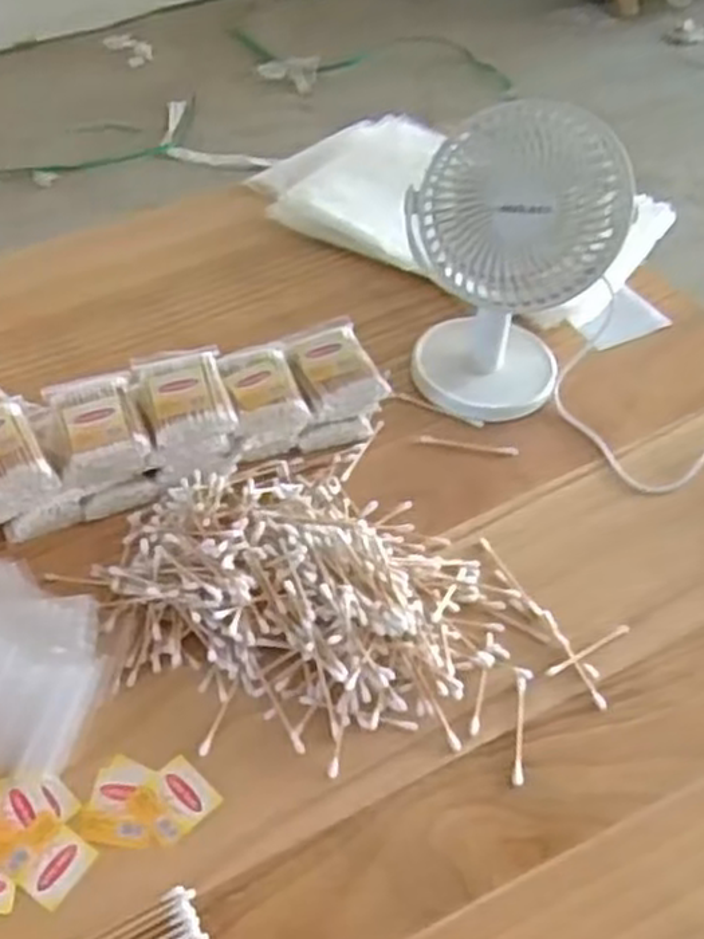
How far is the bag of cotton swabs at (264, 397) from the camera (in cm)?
71.7
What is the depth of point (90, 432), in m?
0.657
